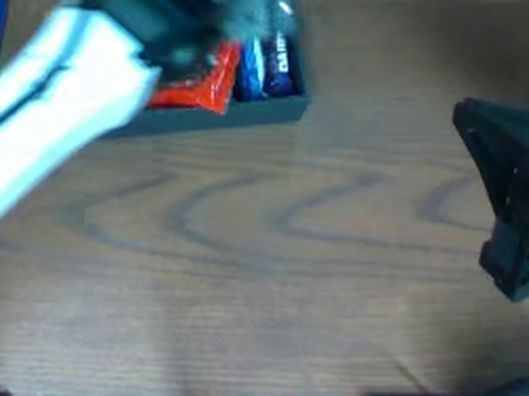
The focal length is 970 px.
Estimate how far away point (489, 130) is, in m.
0.513
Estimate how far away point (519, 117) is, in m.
0.507
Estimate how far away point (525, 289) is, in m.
0.476
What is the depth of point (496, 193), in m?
0.516
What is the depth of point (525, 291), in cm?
47.7
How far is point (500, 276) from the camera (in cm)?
47.5
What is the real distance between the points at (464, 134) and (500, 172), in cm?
2.9
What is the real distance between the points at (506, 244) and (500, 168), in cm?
5.4
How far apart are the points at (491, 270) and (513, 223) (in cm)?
4.3
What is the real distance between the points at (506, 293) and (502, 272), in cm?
1.1
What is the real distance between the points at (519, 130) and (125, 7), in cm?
21.4
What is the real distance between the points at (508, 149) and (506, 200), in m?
0.037
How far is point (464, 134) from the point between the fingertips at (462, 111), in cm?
1.4
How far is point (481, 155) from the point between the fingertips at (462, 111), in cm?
3.0
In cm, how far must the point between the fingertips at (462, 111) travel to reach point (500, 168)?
3.9
